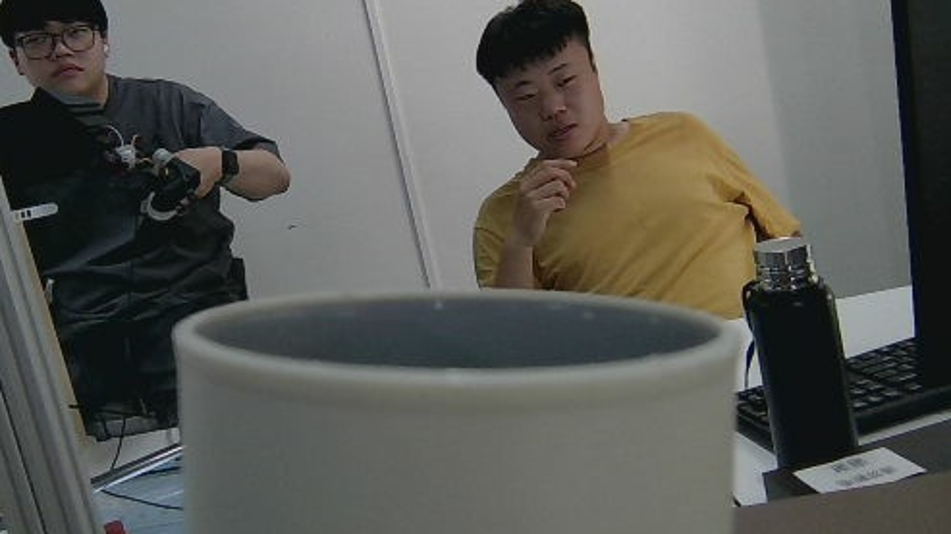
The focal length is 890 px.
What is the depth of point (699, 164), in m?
1.542
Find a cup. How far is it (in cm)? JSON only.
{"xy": [465, 490], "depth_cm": 11.1}
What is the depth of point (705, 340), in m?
0.171
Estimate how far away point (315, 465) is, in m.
0.114
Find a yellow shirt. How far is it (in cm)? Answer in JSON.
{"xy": [666, 214], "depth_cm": 148.5}
